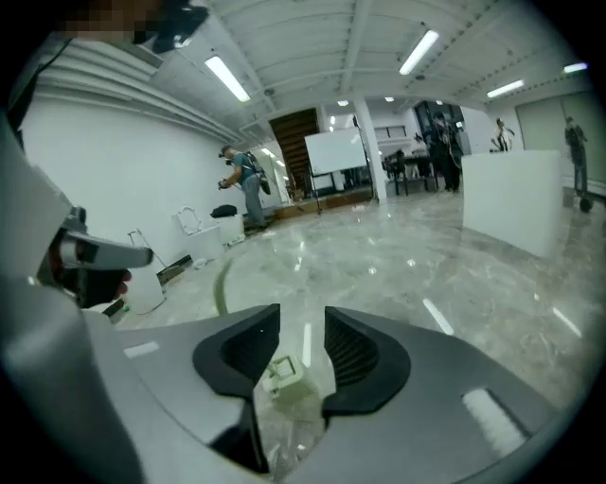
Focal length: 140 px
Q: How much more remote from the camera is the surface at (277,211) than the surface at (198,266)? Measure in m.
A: 2.00 m
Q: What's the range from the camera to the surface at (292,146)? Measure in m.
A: 3.96 m
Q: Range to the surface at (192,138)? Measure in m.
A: 2.07 m
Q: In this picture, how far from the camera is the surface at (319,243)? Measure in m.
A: 1.27 m
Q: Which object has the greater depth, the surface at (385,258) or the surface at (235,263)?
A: The surface at (235,263)
